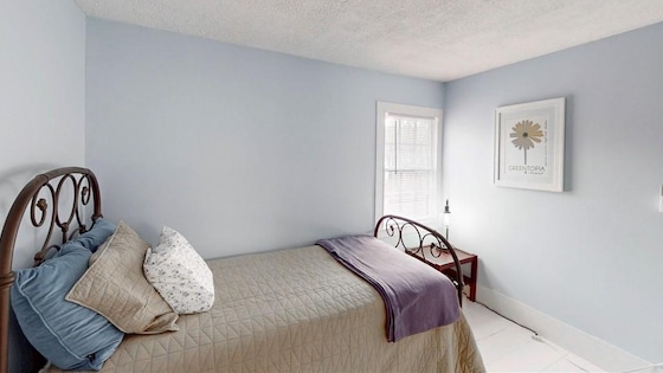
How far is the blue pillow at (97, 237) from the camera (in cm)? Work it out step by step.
Edge pixels: (109, 220), (83, 246)
Actual span ≈ 20.3 cm
Span in the image = √((109 − 83)² + (246 − 220)²) = 37 px
Focal length ≈ 290 px
Distance from the camera = focal length × actual span ÷ span in the image = 290 × 20.3 ÷ 37 = 159.1 cm
